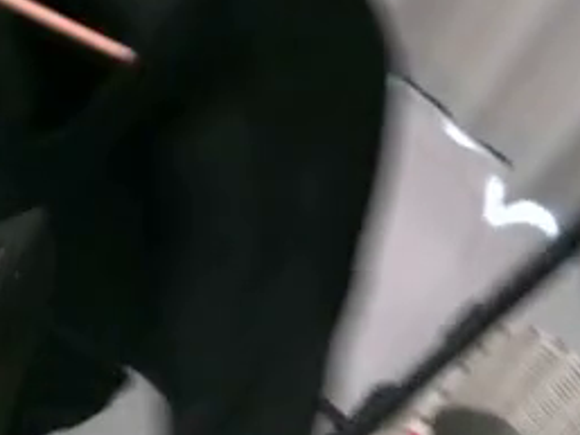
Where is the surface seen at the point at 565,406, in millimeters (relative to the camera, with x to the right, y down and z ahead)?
(300, 207, 800)

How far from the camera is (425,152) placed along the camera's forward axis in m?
1.47

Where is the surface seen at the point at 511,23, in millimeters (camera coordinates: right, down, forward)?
(387, -341, 1307)

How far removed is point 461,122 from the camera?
4.881ft

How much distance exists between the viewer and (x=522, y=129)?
140.5 cm

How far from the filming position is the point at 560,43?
4.158ft

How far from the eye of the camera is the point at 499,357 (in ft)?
2.60

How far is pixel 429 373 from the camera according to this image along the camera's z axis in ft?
2.30

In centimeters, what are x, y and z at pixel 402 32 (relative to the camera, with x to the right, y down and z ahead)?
(22.1, -36.6, 146.7)

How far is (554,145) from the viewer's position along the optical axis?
52.61 inches

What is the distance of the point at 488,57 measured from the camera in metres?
1.37

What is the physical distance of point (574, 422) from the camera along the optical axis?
0.80m
